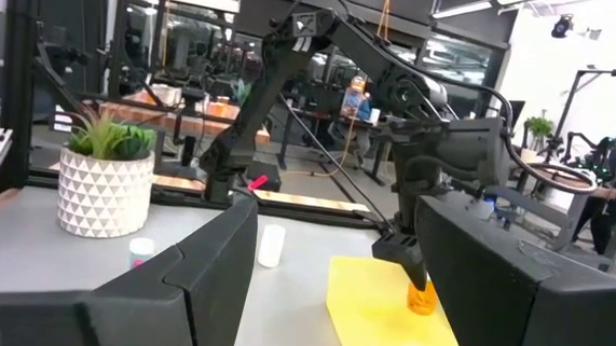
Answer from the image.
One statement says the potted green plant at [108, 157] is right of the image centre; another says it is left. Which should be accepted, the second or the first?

the second

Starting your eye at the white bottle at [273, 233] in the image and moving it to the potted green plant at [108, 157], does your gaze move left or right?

left

